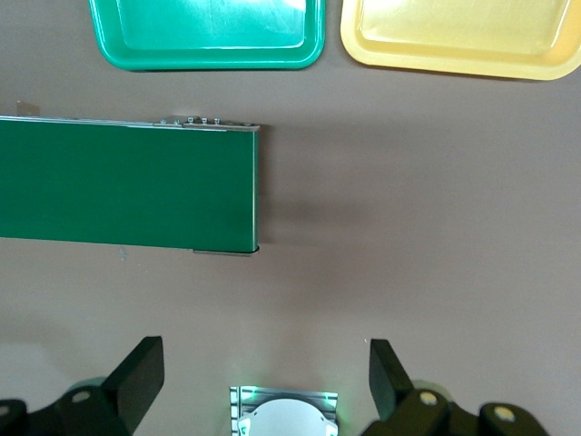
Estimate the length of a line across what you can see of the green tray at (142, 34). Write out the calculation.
Actual span ~ 25.2 cm
Edge pixels: (95, 34), (323, 34)
Span in pixels = 323 - 95 = 228 px
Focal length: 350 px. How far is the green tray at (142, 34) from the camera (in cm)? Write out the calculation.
Depth = focal length * actual span / span in pixels = 350 * 25.2 / 228 = 38.7 cm
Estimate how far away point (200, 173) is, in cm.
39.8
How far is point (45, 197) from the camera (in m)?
0.419
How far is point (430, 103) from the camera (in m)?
0.418
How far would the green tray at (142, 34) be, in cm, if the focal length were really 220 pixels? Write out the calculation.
Depth = focal length * actual span / span in pixels = 220 * 25.2 / 228 = 24.3 cm
